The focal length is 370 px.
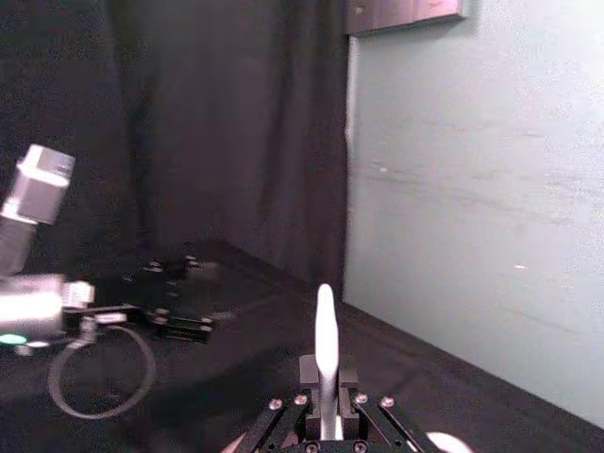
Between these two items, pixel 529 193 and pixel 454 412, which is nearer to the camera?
pixel 454 412

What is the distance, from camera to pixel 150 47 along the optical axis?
71.2cm

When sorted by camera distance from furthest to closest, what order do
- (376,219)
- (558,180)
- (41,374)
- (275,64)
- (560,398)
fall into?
(376,219), (275,64), (560,398), (558,180), (41,374)

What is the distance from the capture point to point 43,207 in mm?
266

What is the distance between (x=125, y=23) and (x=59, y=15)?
0.103 meters

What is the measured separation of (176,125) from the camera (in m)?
0.788

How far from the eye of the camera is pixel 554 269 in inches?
25.65

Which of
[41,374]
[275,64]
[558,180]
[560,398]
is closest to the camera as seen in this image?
[41,374]

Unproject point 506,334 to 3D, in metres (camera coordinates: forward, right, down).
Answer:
(0.733, 0.407, 0.214)

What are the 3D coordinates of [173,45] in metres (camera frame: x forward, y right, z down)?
(0.731, -0.254, -0.360)

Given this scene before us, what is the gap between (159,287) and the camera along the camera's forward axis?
38.3 cm

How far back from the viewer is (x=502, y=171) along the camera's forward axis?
686mm

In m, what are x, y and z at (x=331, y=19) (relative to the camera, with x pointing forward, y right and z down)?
(0.830, 0.068, -0.467)

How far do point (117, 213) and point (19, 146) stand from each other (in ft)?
0.672

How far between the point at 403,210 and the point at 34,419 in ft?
2.416

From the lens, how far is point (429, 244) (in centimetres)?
82.2

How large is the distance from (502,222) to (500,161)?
114mm

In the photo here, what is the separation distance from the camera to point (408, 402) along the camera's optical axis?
40.3 cm

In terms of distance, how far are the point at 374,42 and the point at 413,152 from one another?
0.266 metres

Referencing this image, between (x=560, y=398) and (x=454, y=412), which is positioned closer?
(x=454, y=412)

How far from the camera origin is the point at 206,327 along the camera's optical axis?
358 mm

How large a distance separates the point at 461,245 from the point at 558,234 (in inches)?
6.81
